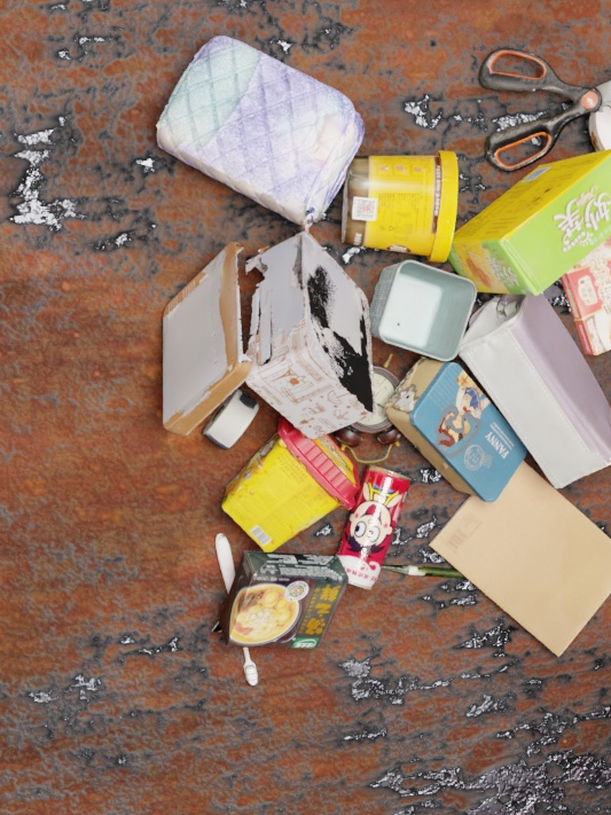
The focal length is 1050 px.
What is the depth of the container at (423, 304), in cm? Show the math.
Endpoints: (373, 292), (467, 324)
True span ≈ 10.8 cm
Apparent span = √((467 - 373)² + (324 - 292)²) = 99 px
Distance from the camera = focal length · true span / apparent span = 1050 · 10.8 / 99 = 114.5 cm
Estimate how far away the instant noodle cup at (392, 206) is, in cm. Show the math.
Endpoints: (342, 206), (457, 206)
True span ≈ 12.4 cm
Apparent span = 457 - 342 = 115 px
Distance from the camera = focal length · true span / apparent span = 1050 · 12.4 / 115 = 113.2 cm
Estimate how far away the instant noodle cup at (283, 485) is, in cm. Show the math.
Endpoints: (245, 532), (337, 443)
True span ≈ 13.9 cm
Apparent span = √((337 - 245)² + (532 - 443)²) = 128 px
Distance from the camera = focal length · true span / apparent span = 1050 · 13.9 / 128 = 114.0 cm
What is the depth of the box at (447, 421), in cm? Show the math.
Endpoints: (407, 373), (508, 482)
True span ≈ 16.5 cm
Apparent span = √((508 - 407)² + (482 - 373)²) = 149 px
Distance from the camera = focal length · true span / apparent span = 1050 · 16.5 / 149 = 116.3 cm
